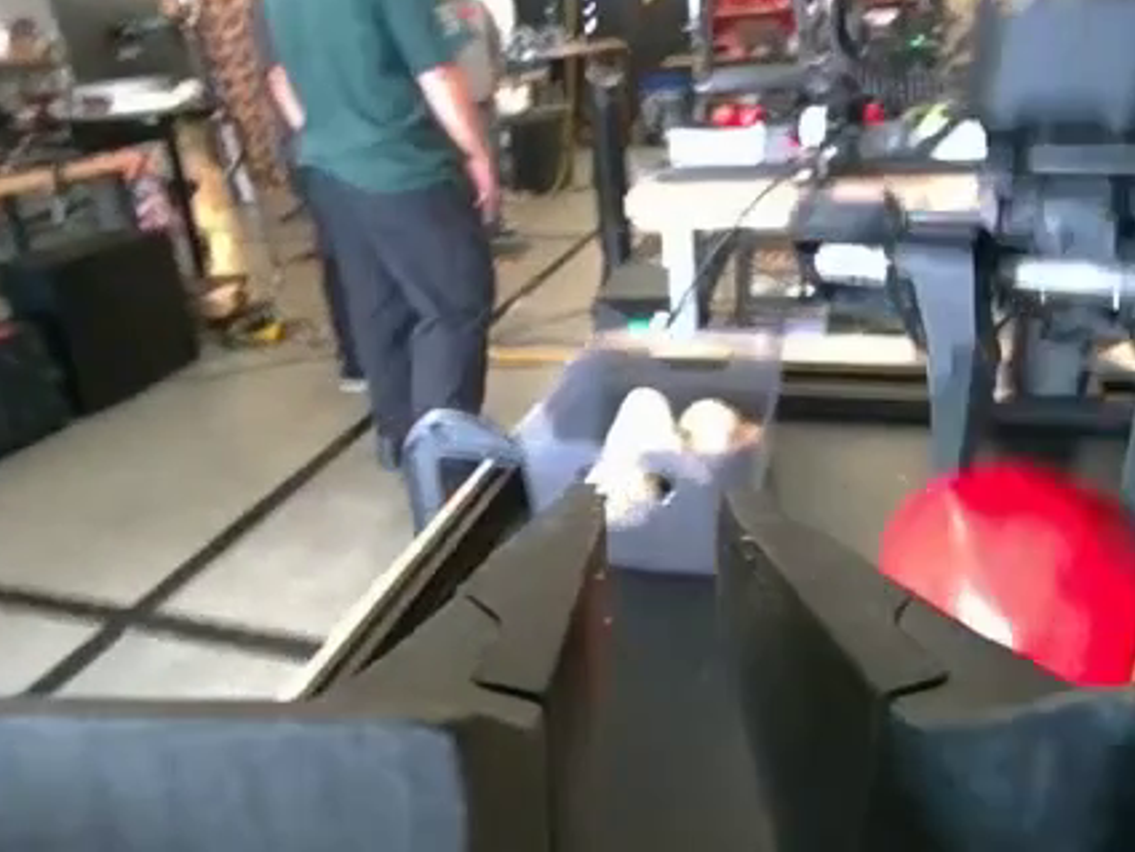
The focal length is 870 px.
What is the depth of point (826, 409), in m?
0.67
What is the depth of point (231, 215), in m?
4.30
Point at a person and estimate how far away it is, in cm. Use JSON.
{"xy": [372, 132], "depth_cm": 160.7}
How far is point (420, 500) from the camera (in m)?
0.64
